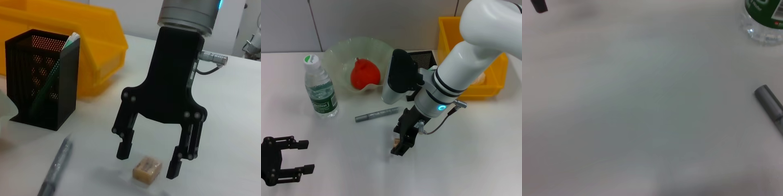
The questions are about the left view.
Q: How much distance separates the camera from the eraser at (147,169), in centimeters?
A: Maybe 38.3 cm.
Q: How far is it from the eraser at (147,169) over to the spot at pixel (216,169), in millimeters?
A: Roughly 95 mm in a straight line.
